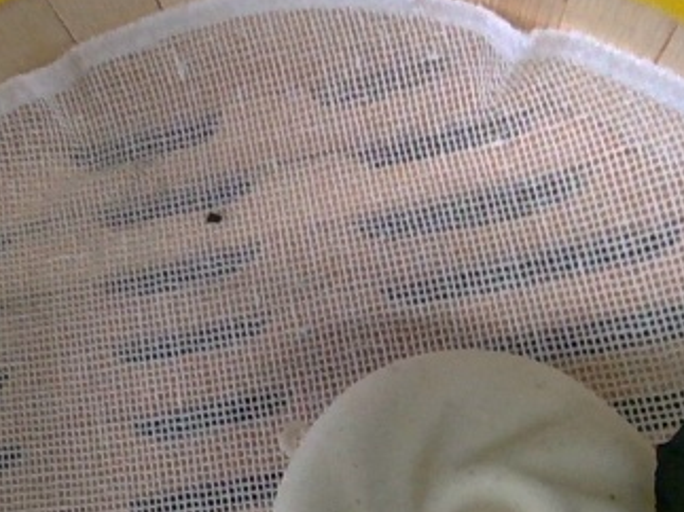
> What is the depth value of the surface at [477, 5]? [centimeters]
Looks like 14.1 cm.
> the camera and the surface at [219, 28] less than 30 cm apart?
yes
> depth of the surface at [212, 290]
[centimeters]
About 14.9 cm.
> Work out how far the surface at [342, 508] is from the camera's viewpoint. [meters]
Somewhere near 0.105 m.
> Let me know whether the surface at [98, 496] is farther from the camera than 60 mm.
yes
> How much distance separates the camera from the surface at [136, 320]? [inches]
Somewhere near 5.8 in.
